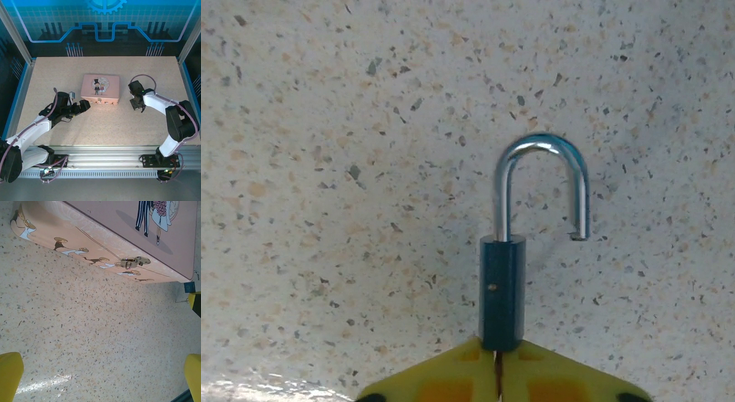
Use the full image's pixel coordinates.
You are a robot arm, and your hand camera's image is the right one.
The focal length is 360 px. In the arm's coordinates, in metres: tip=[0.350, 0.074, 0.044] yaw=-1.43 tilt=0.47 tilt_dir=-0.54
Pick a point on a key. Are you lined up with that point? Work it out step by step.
Key: pixel (497, 385)
Going straight down, the gripper lands at: (469, 314)
Error right in the image ≈ -0.007 m, after correcting for the viewing angle (in raw pixels, the point is right of the landing spot)
Error up in the image ≈ 0.005 m, after correcting for the viewing angle (in raw pixels, the point is below the landing spot)
Image right, in the arm's axes = (cos(yaw), sin(yaw)) = (cos(-1.43), sin(-1.43)) = (0.140, -0.990)
Image up, in the arm's axes = (-sin(yaw), cos(yaw)) = (0.990, 0.140)
Move = error right × image right + error up × image up = -0.007 × (0.140, -0.990) + 0.005 × (0.990, 0.140) = (0.004, 0.008) m
Goal = tip + move = (0.350, 0.074) + (0.004, 0.008) = (0.354, 0.082) m
Distance to move = √(0.004² + 0.008²) = 0.009 m
Lined up (within 0.02 m)? 0.009 < 0.02, so yes
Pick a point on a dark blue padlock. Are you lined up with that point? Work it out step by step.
Dark blue padlock: pixel (503, 291)
Going straight down, the gripper lands at: (469, 314)
Error right in the image ≈ -0.002 m
Error up in the image ≈ 0.021 m
Image right, in the arm's axes = (cos(yaw), sin(yaw)) = (cos(-1.43), sin(-1.43)) = (0.140, -0.990)
Image up, in the arm's axes = (-sin(yaw), cos(yaw)) = (0.990, 0.140)
Move = error right × image right + error up × image up = -0.002 × (0.140, -0.990) + 0.021 × (0.990, 0.140) = (0.021, 0.005) m
Goal = tip + move = (0.350, 0.074) + (0.021, 0.005) = (0.371, 0.079) m
Distance to move = √(0.021² + 0.005²) = 0.022 m
Lined up (within 0.02 m)? 0.022 ≥ 0.02, so no
